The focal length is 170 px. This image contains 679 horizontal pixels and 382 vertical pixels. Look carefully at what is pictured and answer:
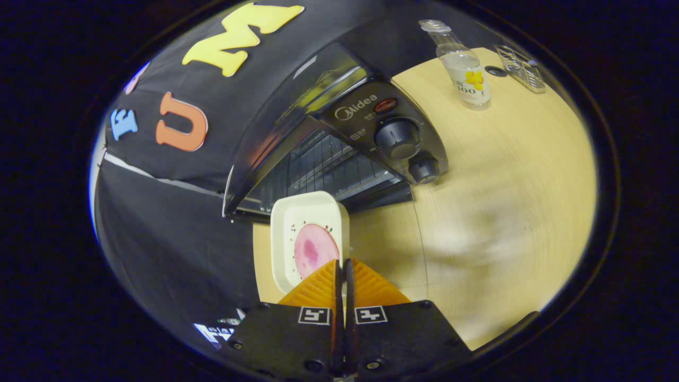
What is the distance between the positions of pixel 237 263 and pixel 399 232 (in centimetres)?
111.3

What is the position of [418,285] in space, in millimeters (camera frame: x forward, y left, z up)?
(187, -107, -142)

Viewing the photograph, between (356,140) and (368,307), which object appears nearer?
(368,307)

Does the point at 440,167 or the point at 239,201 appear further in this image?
the point at 239,201

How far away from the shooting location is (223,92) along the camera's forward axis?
13.86 inches

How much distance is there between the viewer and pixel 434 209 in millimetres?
208

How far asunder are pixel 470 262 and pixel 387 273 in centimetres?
12.3

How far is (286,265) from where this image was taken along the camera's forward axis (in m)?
0.205

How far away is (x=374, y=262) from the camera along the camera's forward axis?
0.243 m

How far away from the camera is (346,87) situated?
7.8cm

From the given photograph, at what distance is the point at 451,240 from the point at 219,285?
123.0cm

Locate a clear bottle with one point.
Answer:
(464, 69)

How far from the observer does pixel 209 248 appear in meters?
0.804

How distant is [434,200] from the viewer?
0.210m

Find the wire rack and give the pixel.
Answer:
[323, 170]

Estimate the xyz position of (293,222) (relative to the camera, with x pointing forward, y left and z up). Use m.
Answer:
(0.211, 0.061, -0.040)

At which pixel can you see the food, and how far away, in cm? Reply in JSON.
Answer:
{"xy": [315, 249], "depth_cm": 16.9}

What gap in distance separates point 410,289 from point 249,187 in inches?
10.43

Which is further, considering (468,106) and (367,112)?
(468,106)

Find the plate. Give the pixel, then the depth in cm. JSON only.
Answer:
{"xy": [297, 212], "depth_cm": 20.9}

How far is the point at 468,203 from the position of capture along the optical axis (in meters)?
0.175
